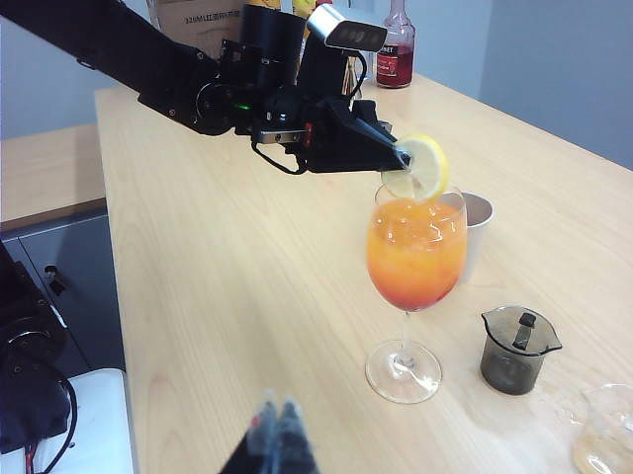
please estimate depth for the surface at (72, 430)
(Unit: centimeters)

The depth is 39.0 centimeters.

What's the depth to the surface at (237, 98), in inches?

15.0 inches.

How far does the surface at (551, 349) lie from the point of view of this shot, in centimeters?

38.3 centimeters or so.

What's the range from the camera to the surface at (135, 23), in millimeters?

The depth is 318 millimeters.

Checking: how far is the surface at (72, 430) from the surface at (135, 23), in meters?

Roughly 0.337 meters.

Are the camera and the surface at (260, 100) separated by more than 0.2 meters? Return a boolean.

true

